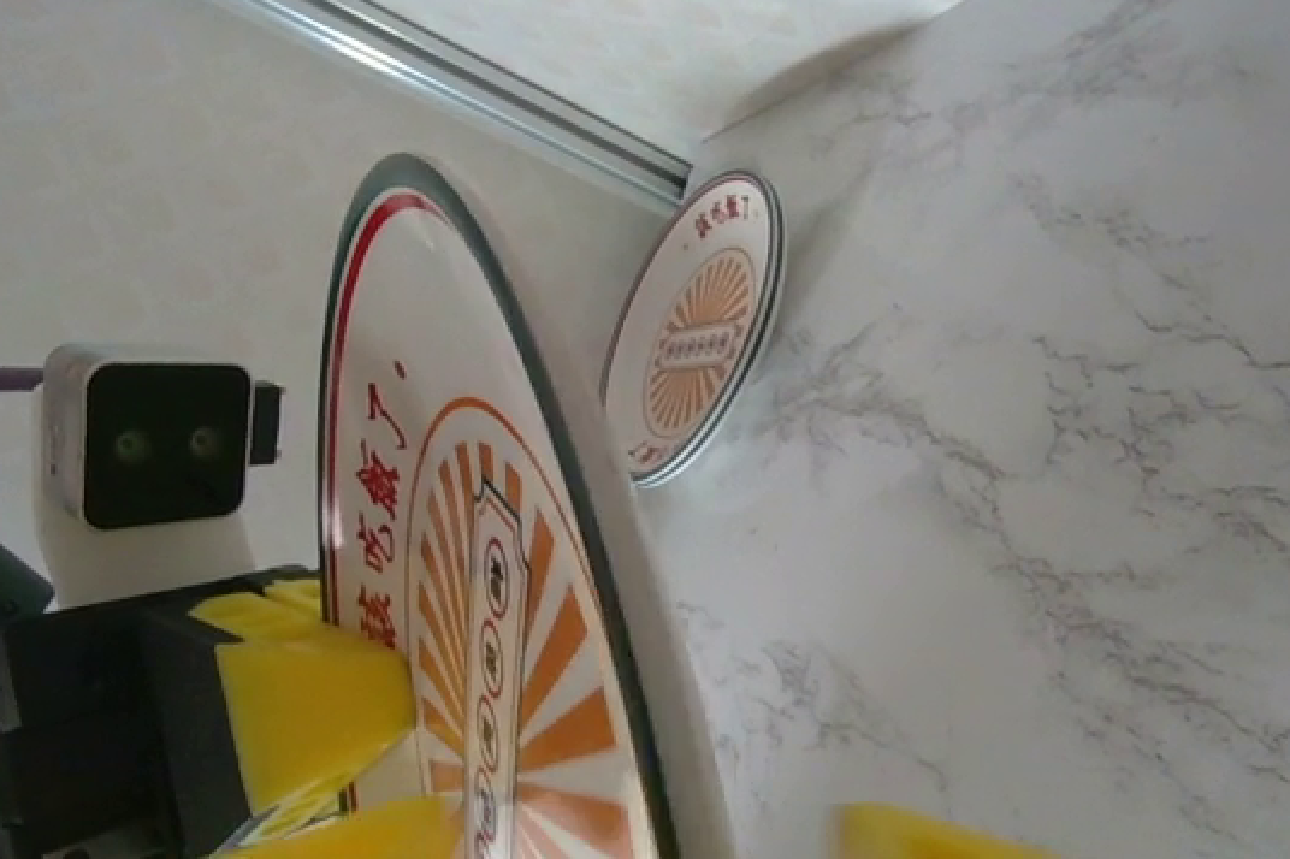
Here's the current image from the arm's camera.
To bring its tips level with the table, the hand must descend 0.206 meters.
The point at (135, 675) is 0.255 meters above the table.
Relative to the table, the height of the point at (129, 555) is 0.265 meters.
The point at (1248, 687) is 0.000 meters above the table.
